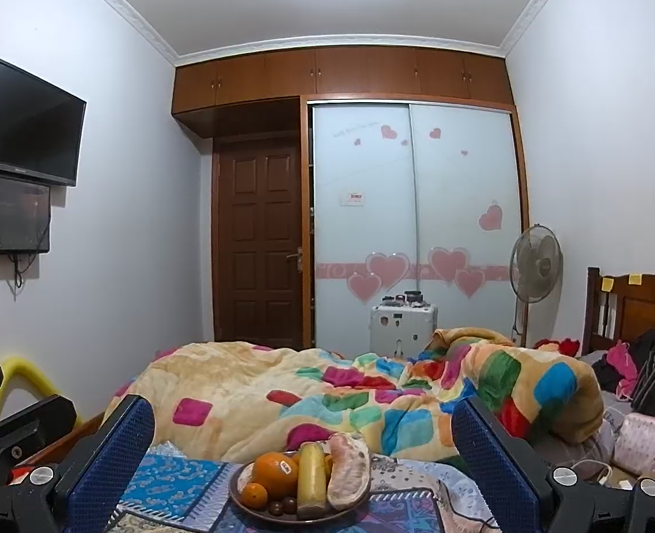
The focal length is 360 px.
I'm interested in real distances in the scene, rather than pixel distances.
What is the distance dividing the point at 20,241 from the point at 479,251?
2486mm

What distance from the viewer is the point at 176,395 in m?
0.808

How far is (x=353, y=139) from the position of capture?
2303mm

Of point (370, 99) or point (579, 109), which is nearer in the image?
point (579, 109)

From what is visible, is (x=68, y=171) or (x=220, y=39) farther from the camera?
(x=220, y=39)

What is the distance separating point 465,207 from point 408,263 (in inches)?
21.47

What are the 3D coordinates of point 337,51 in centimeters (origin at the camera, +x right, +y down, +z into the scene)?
(9.8, -156.8, 226.1)

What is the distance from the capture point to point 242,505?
0.353 meters

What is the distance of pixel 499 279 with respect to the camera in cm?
218.8

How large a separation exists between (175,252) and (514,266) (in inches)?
89.72

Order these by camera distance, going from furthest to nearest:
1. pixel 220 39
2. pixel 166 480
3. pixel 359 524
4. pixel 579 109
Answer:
pixel 220 39 → pixel 579 109 → pixel 166 480 → pixel 359 524

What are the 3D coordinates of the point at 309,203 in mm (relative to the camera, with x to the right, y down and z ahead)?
(-113, -410, 2295)

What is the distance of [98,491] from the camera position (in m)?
0.066

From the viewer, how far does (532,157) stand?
2025 millimetres

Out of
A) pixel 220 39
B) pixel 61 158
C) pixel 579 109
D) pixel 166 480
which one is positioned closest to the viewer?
pixel 166 480

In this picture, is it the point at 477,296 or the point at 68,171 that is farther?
the point at 477,296

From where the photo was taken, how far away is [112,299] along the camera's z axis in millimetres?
1707

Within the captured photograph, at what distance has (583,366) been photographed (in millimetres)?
593

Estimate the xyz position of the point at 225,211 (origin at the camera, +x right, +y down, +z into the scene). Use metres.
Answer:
(-0.873, -0.487, 2.980)

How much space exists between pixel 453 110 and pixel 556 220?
1022 millimetres

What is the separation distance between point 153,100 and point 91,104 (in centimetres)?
71.3

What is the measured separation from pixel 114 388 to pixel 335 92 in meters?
2.329

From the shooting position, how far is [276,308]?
114.79 inches
